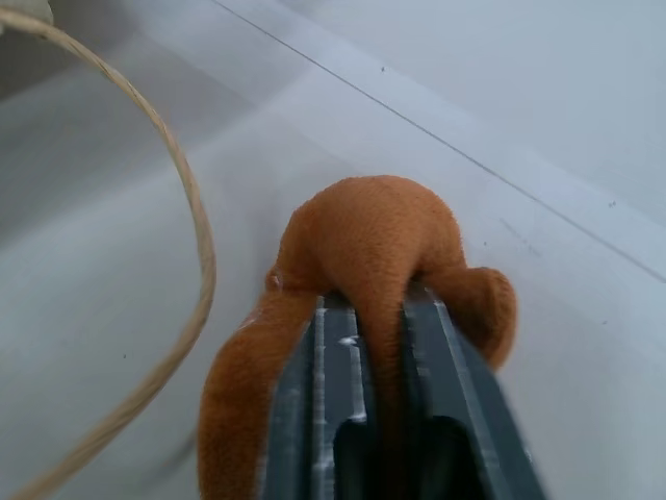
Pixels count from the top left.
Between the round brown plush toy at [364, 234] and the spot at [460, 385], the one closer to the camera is the spot at [460, 385].
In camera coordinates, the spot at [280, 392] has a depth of 63 millimetres.
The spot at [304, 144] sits 149 millimetres from the camera.
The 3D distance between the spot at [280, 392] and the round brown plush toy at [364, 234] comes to 35 millimetres.
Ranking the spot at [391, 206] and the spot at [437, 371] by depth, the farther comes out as the spot at [391, 206].
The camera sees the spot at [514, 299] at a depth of 82 millimetres.
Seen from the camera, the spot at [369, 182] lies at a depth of 98 millimetres.
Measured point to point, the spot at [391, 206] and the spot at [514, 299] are 31 millimetres apart.
